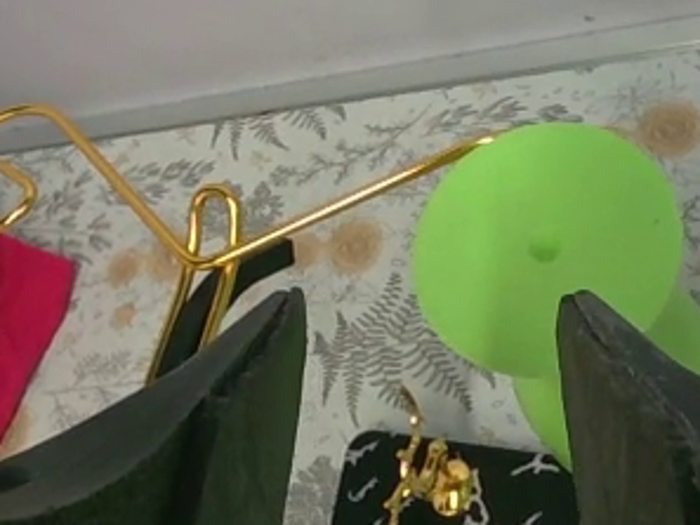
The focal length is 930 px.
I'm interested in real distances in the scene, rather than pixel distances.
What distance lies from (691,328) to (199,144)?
18.59 inches

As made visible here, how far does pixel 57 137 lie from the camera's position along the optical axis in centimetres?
79.0

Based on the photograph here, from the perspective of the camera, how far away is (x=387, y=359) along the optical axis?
575 millimetres

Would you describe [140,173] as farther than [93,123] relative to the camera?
No

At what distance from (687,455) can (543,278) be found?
6.70 inches

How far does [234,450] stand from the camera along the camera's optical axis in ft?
0.331

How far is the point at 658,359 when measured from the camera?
109mm

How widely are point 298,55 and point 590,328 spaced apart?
1.916 ft

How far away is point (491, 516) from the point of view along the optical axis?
492mm

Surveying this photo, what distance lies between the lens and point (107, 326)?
686 mm

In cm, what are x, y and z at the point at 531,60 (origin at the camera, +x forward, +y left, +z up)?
(61.2, -12.3, 13.8)

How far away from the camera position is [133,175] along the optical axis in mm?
730

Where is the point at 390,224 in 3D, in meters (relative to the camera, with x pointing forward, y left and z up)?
(0.611, -0.027, 0.025)

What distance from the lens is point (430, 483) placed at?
0.487m

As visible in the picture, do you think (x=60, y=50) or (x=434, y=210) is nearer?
(x=434, y=210)

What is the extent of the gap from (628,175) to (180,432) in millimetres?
185

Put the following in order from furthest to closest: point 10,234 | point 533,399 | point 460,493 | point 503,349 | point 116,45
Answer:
point 10,234
point 116,45
point 460,493
point 533,399
point 503,349

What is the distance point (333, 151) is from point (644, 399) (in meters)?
0.568

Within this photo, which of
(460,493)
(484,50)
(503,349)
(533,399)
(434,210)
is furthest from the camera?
(484,50)

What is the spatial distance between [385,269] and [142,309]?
7.43 inches

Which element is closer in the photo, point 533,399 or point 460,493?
point 533,399

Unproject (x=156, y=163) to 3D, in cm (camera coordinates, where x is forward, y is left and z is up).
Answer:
(72.5, 14.8, 7.7)

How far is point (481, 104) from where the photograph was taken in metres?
0.613
